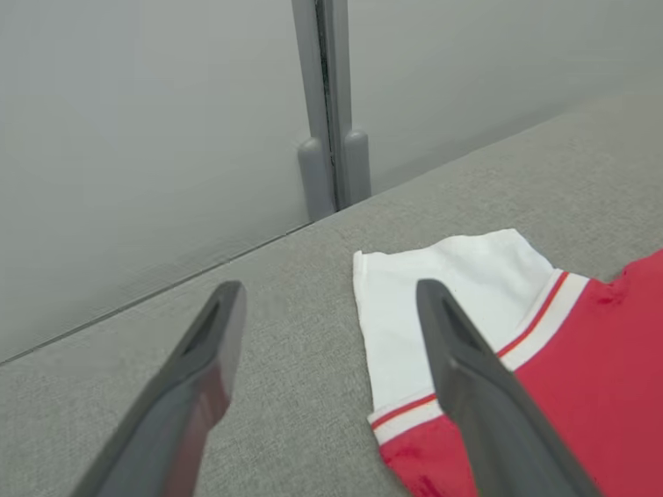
The point at (504, 257) sits 277 millimetres from the camera.
Between the point at (659, 379) and the point at (501, 400), the one that lies farther from the camera is the point at (659, 379).
From where the picture was taken, the point at (644, 422) is about 204 millimetres away.
The Euclidean distance from the point at (475, 417) to the point at (501, 400) measures 5 millimetres.
The segment joining the point at (644, 422) and the point at (659, 379) has a length of 29 millimetres.
The segment joining the point at (521, 242) and the point at (491, 121) has a length of 495 millimetres.
The camera sees the point at (491, 121) at a depth of 706 millimetres.
